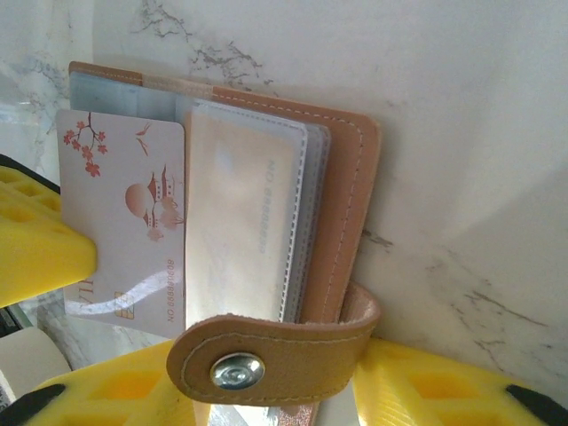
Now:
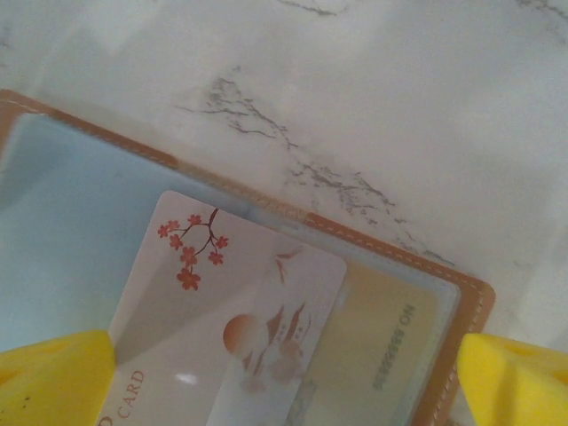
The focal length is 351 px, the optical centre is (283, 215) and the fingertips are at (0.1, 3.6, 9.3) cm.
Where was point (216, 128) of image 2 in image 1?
[150, 39]
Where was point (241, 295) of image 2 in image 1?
[126, 171]
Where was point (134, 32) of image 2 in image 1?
out of view
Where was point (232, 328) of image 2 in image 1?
[130, 197]
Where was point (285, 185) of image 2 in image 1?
[190, 74]
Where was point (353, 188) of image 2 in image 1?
[230, 60]
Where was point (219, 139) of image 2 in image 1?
[152, 49]
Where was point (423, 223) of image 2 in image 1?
[287, 77]
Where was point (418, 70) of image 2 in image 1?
out of view
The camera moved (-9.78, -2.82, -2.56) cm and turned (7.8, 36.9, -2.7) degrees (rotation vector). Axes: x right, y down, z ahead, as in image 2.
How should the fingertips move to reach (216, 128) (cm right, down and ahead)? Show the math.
Same point in image 1: (150, 39)
Lens distortion: small
Corrected for the turn = (150, 39) rotated by (-7.8, -36.9, 2.7) degrees = (-215, -15)
Disparity in x = -215 - 216 = -431 px
Pixels from centre = -215 - 283 = -498 px
Depth = (focal length * move right - pixels from centre * move ahead) / disparity = (351 * (-9.78) - (-498) * (-2.56)) / (-431) = (-3432.78 - 1274.88) / (-431) = -4707.66 / (-431) = 10.9 cm
Right of the camera = (x - centre x) * depth / focal length = (216 - 283) * 10.9 / 351 = -2.1 cm
Down from the camera = (y - centre y) * depth / focal length = (128 - 215) * 10.9 / 351 = -2.7 cm
Offset = (right, down, depth) - fingertips = (-2.1, -2.7, 10.9) - (0.1, 3.6, 9.3) = (-2.2, -6.3, 1.6) cm
Would the fingertips close on that exact spot? no
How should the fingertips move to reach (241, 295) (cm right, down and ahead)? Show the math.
Same point in image 1: (126, 171)
Lens distortion: small
Corrected for the turn = (126, 171) rotated by (-7.8, -36.9, 2.7) degrees = (-337, 182)
Disparity in x = -337 - 241 = -578 px
Pixels from centre = -337 - 283 = -620 px
Depth = (focal length * move right - pixels from centre * move ahead) / disparity = (351 * (-9.78) - (-620) * (-2.56)) / (-578) = (-3432.78 - 1587.2) / (-578) = -5019.98 / (-578) = 8.7 cm
Right of the camera = (x - centre x) * depth / focal length = (241 - 283) * 8.7 / 351 = -1.0 cm
Down from the camera = (y - centre y) * depth / focal length = (295 - 215) * 8.7 / 351 = 2.0 cm
Offset = (right, down, depth) - fingertips = (-1.0, 2.0, 8.7) - (0.1, 3.6, 9.3) = (-1.1, -1.6, -0.6) cm
Would the fingertips close on that exact spot? maybe
